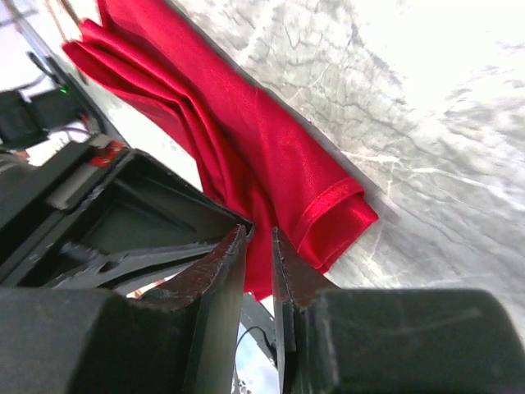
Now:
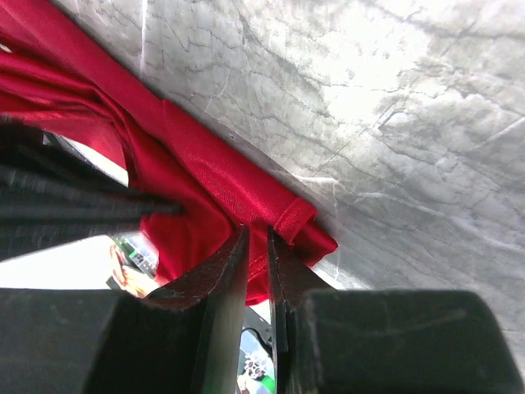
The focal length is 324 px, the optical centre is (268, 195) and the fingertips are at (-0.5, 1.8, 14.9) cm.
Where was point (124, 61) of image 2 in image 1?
[224, 54]
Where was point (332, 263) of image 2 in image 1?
[372, 240]
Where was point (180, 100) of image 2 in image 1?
[269, 89]
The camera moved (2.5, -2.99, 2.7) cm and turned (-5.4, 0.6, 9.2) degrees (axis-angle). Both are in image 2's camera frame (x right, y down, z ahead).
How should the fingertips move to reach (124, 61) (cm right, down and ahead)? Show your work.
Same point in image 1: (224, 54)
Lens distortion: small
With the camera's turn undone = (224, 54) rotated by (5.4, -0.6, -9.2) degrees = (193, 26)
Disparity in x = 193 − 124 = 69 px
Pixels from centre = 193 − 268 = -75 px
Depth = (focal length × move right − pixels from centre × move ahead) ÷ disparity = (324 × 2.5 − (-75) × 2.7) ÷ 69 = (810 − (-202.5)) ÷ 69 = 1012.5 ÷ 69 = 14.7 cm
Right of the camera = (x − centre x) × depth ÷ focal length = (124 − 268) × 14.7 ÷ 324 = -6.5 cm
Down from the camera = (y − centre y) × depth ÷ focal length = (61 − 195) × 14.7 ÷ 324 = -6.1 cm
Offset = (right, down, depth) − fingertips = (-6.5, -6.1, 14.7) − (-0.5, 1.8, 14.9) = (-6.0, -7.9, -0.2) cm
Is that point where the fingertips would close? no
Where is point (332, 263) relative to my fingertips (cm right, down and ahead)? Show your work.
Same point in image 1: (372, 240)
Lens distortion: small
With the camera's turn undone = (372, 240) rotated by (5.4, -0.6, -9.2) degrees = (371, 193)
Disparity in y = 193 − 263 = -70 px
Pixels from centre = 193 − 195 = -2 px
Depth = (focal length × move down − pixels from centre × move ahead) ÷ disparity = (324 × (-2.99) − (-2) × 2.7) ÷ (-70) = (-968.76 − (-5.4)) ÷ (-70) = -963.36 ÷ (-70) = 13.8 cm
Right of the camera = (x − centre x) × depth ÷ focal length = (332 − 268) × 13.8 ÷ 324 = 2.7 cm
Down from the camera = (y − centre y) × depth ÷ focal length = (263 − 195) × 13.8 ÷ 324 = 2.9 cm
Offset = (right, down, depth) − fingertips = (2.7, 2.9, 13.8) − (-0.5, 1.8, 14.9) = (3.2, 1.1, -1.1) cm
Is that point where the fingertips would close? maybe
